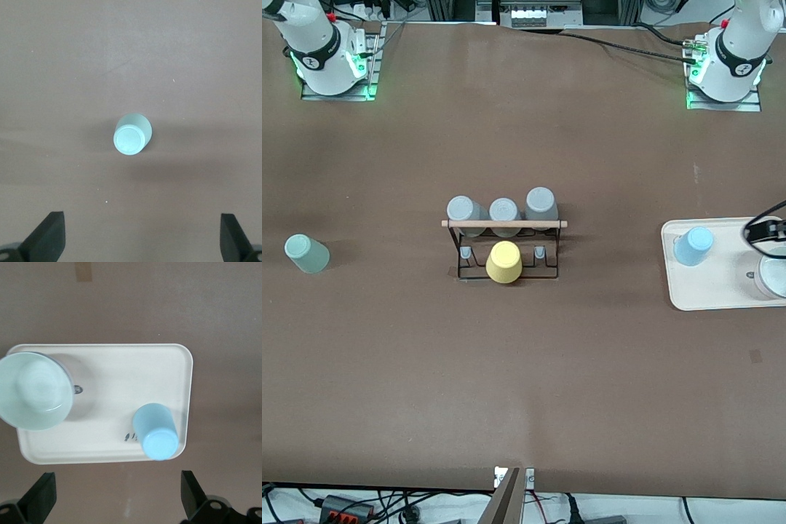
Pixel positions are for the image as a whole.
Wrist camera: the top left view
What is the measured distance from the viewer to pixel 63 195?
599 mm

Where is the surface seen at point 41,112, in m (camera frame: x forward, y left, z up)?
(0.568, 0.182, 0.040)

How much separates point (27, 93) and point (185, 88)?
1.060 feet

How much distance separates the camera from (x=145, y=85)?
1.747ft

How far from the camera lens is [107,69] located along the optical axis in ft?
1.76

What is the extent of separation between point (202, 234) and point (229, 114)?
10.83 inches

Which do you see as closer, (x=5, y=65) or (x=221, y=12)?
(x=221, y=12)

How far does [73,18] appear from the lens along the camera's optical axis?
52.4cm

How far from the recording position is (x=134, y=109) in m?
0.55

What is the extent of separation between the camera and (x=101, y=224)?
0.60 m

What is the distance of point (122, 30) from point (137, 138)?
0.715 feet

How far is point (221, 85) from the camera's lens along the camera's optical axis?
514 millimetres

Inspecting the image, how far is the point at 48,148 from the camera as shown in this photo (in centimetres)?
58.2

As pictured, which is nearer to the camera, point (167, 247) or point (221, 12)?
point (221, 12)

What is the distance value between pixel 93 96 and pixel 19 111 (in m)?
0.16

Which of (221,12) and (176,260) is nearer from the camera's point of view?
(221,12)

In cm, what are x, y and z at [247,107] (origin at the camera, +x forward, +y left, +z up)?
(51.6, -23.7, 4.9)
